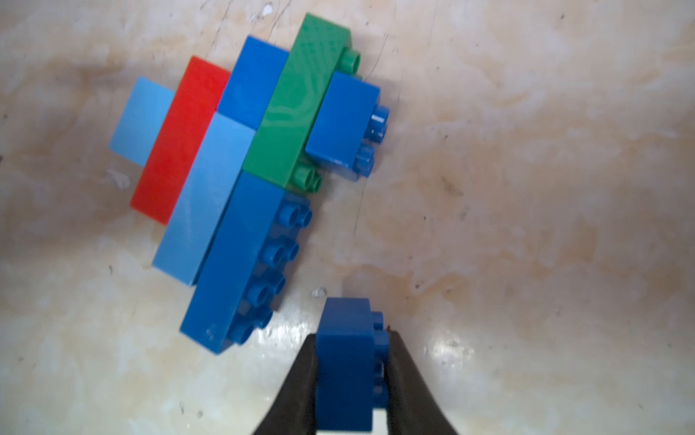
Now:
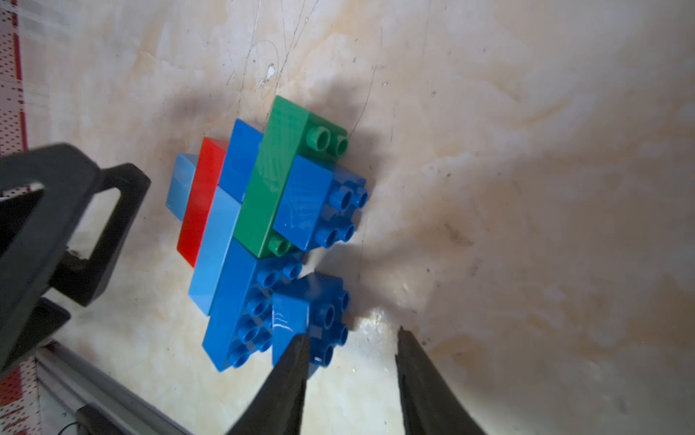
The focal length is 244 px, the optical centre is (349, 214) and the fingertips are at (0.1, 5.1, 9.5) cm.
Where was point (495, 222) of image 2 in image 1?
[480, 176]
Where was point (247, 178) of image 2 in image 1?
[265, 100]
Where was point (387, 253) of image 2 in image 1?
[387, 203]
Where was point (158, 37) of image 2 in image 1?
out of view
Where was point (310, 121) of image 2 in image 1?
[346, 45]
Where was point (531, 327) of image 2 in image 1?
[503, 259]
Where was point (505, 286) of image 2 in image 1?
[485, 228]
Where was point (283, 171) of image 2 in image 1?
[318, 89]
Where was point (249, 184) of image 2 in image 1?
[268, 107]
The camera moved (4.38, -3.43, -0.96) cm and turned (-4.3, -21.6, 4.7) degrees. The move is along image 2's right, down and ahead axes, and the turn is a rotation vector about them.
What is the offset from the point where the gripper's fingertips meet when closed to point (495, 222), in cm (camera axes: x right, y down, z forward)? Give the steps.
Match in image 1: (480, 176)
Lens distortion: small
Corrected for the turn = (480, 176) rotated by (4.3, 21.6, -4.7) degrees = (636, 119)
Shift in x = 636 - 495 = 141 px
Pixels from centre = 636 - 349 = 287 px
Depth = (focal length * move right - pixels from centre * move ahead) / shift = (244 * 4.38 - 287 * (-0.96)) / 141 = (1068.72 - (-275.52)) / 141 = 1344.24 / 141 = 9.5 cm
Right of the camera = (x - centre x) * depth / focal length = (495 - 349) * 9.5 / 244 = 5.7 cm
Down from the camera = (y - centre y) * depth / focal length = (222 - 214) * 9.5 / 244 = 0.3 cm
Offset = (right, down, depth) - fingertips = (5.7, 0.3, 9.5) - (0.1, 5.1, 9.5) = (5.6, -4.8, 0.0) cm
Would the fingertips close on that exact spot? no
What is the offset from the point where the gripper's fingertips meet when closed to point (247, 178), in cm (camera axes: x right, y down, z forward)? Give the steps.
Match in image 1: (265, 100)
Lens distortion: small
Corrected for the turn = (265, 100) rotated by (4.3, 21.6, -4.7) degrees = (349, 88)
Shift in x = 349 - 247 = 102 px
Pixels from centre = 349 - 349 = 0 px
Depth = (focal length * move right - pixels from centre * move ahead) / shift = (244 * 4.38 - 0 * (-0.96)) / 102 = (1068.72 - 0) / 102 = 1068.72 / 102 = 10.5 cm
Right of the camera = (x - centre x) * depth / focal length = (247 - 349) * 10.5 / 244 = -4.4 cm
Down from the camera = (y - centre y) * depth / focal length = (178 - 214) * 10.5 / 244 = -1.5 cm
Offset = (right, down, depth) - fingertips = (-4.4, -1.5, 10.5) - (0.1, 5.1, 9.5) = (-4.5, -6.6, 1.0) cm
Would the fingertips close on that exact spot? no
